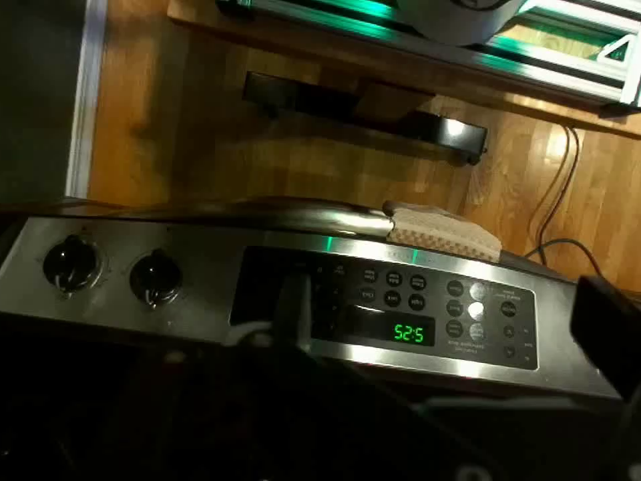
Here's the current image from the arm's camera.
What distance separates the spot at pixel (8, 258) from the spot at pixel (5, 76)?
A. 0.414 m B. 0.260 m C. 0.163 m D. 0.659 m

D

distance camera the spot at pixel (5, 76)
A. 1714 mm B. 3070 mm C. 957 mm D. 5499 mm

C

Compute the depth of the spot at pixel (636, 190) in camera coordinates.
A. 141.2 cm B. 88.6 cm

A

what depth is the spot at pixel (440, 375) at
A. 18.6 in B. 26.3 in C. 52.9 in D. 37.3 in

A

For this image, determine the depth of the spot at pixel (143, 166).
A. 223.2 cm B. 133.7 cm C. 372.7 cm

B

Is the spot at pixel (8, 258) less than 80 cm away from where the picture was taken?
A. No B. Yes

B

